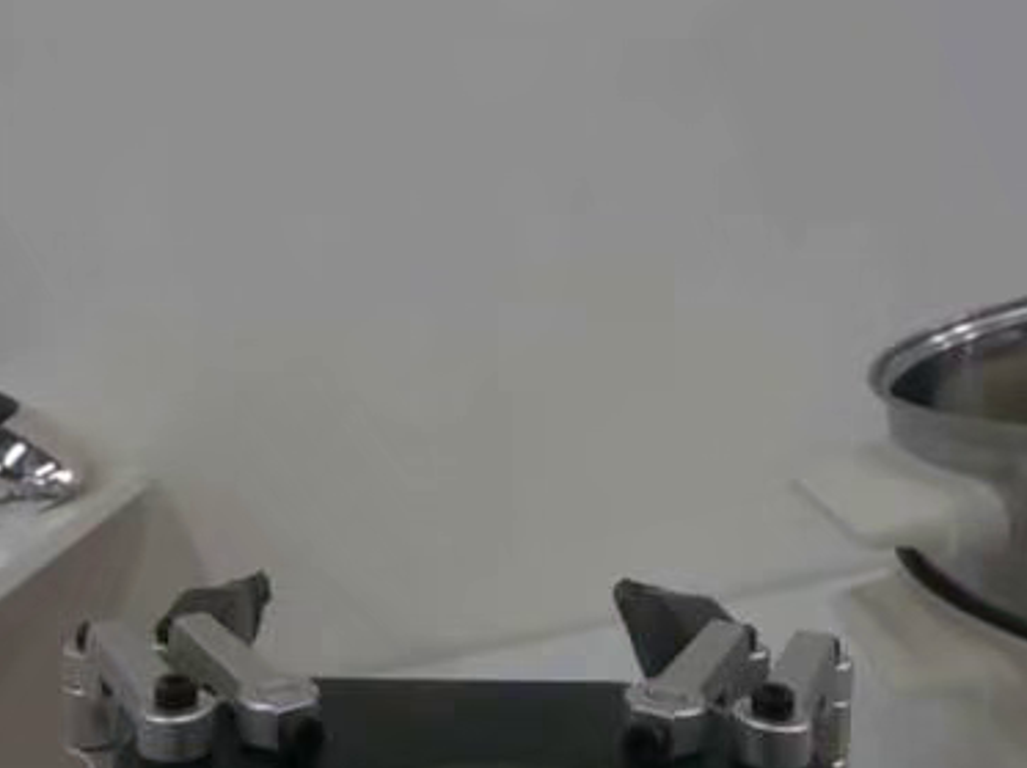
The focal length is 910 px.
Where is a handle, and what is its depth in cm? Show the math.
Pixel: (901, 505)
Opposite edges: (812, 468), (998, 544)
Span in pixels = √((998 − 812)² + (544 − 468)²) = 201 px
Real span ≈ 7.2 cm
Distance = focal length × real span / span in pixels = 910 × 7.2 / 201 = 32.6 cm
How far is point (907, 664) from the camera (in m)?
0.335
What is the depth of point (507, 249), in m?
0.669
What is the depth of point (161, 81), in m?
0.679
